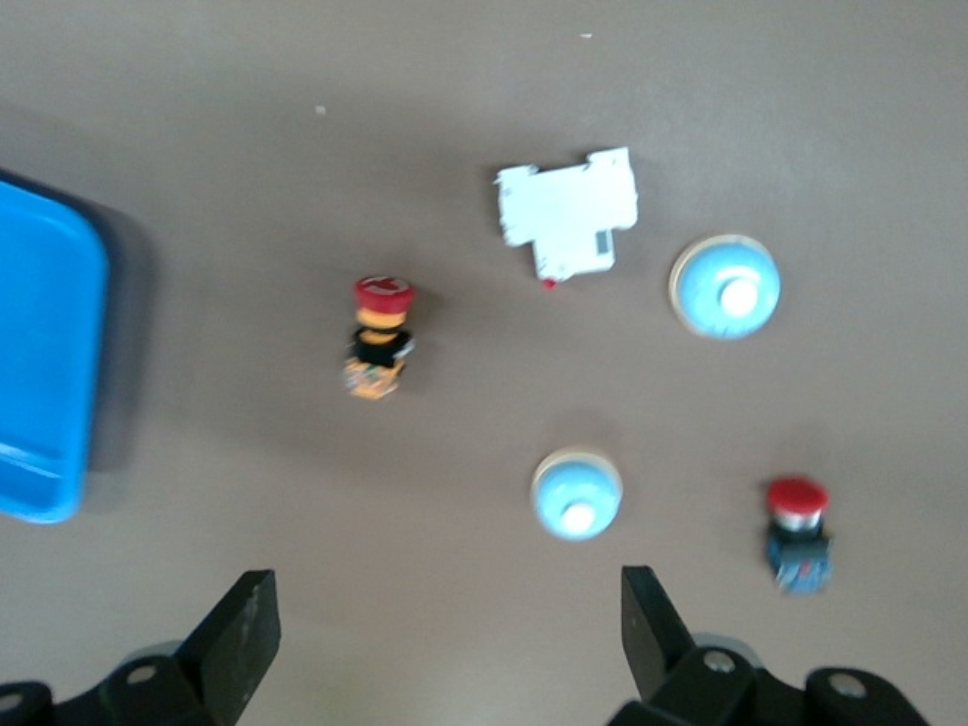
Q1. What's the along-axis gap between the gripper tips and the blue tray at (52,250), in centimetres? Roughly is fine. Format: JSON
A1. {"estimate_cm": 26}

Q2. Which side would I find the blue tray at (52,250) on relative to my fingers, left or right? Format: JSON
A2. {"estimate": "left"}

